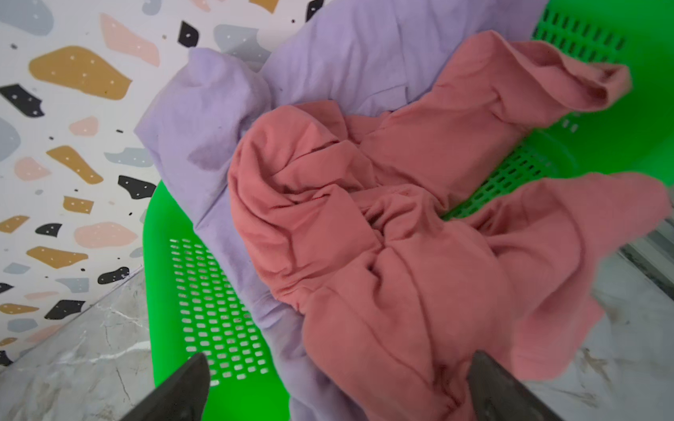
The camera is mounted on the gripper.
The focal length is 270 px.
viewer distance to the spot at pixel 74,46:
21.7 centimetres
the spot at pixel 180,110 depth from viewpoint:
19.7 centimetres
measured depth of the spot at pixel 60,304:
40.7 centimetres
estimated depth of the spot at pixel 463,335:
9.9 centimetres
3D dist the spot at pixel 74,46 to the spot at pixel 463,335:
32.7 centimetres
